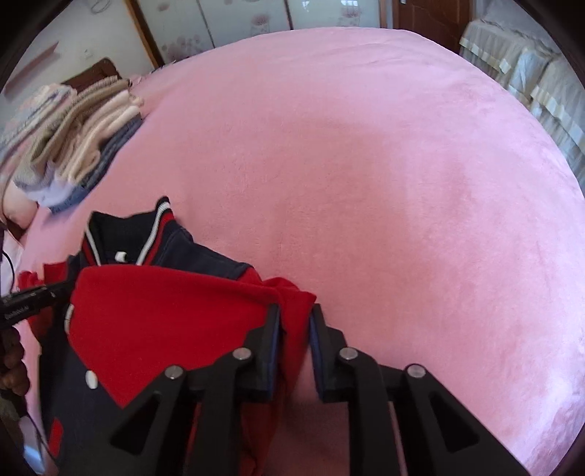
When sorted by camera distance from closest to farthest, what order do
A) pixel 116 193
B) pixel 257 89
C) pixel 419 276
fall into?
pixel 419 276, pixel 116 193, pixel 257 89

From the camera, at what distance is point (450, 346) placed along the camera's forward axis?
0.090 meters

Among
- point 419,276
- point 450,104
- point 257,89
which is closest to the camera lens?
point 419,276

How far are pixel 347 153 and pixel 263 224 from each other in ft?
0.295

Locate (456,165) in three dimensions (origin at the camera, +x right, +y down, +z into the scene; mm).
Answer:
(137, -73, 140)

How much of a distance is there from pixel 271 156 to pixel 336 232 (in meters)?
0.095

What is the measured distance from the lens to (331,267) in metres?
0.127

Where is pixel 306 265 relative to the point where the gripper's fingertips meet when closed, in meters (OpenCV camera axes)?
(0.007, -0.029, 0.001)

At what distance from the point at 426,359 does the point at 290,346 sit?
72mm

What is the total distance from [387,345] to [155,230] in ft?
0.577

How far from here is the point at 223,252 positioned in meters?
0.147

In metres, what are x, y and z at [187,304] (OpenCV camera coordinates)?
(-0.065, 0.032, 0.124)

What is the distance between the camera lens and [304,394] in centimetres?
9.8

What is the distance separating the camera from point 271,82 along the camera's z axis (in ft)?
0.912

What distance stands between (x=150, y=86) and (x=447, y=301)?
119.5 centimetres

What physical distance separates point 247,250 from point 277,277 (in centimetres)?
3.1

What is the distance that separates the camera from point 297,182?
16.1cm

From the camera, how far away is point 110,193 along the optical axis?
0.764 feet

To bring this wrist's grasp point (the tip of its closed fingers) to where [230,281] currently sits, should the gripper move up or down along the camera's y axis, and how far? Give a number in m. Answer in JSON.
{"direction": "up", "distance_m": 0.020}

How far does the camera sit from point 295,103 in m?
0.223

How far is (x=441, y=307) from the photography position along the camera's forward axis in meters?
0.101

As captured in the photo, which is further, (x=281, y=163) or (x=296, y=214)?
(x=281, y=163)

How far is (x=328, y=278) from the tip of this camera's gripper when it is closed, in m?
0.029

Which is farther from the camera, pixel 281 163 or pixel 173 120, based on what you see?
pixel 173 120

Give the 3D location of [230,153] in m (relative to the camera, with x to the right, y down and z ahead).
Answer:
(-0.060, -0.095, 0.196)

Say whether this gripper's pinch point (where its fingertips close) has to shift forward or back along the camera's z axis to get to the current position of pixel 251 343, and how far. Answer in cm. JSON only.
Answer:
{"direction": "back", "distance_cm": 4.4}

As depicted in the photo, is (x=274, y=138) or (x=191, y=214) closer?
(x=191, y=214)
